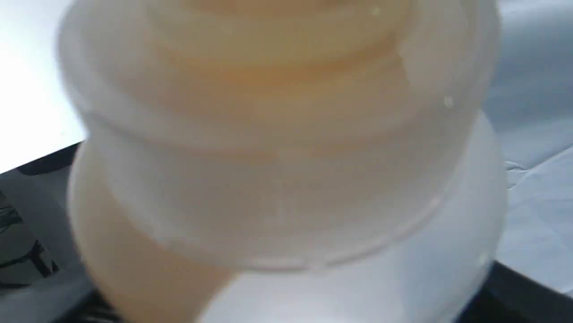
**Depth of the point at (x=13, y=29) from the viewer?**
9.5 inches.

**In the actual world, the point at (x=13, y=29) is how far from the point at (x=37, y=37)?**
0.7 inches.

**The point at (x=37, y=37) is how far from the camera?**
10.2 inches.

